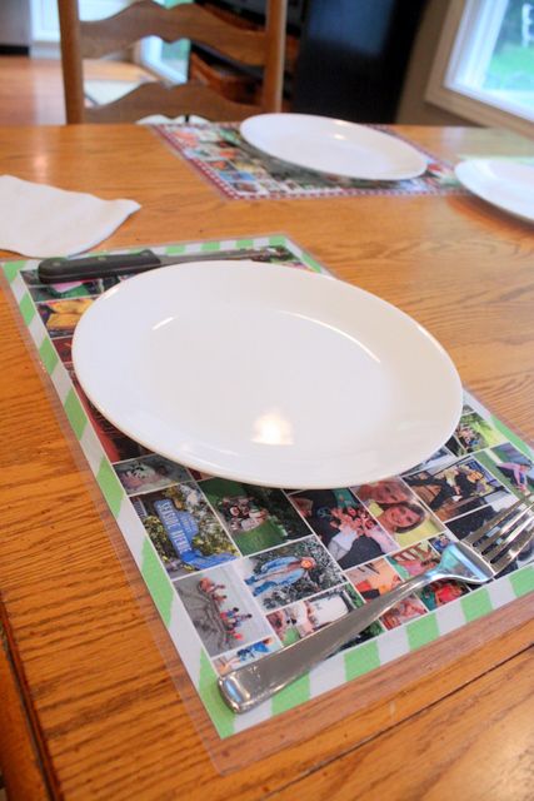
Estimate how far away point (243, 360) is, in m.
0.51
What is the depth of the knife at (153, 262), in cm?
63.5
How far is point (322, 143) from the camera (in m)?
1.07
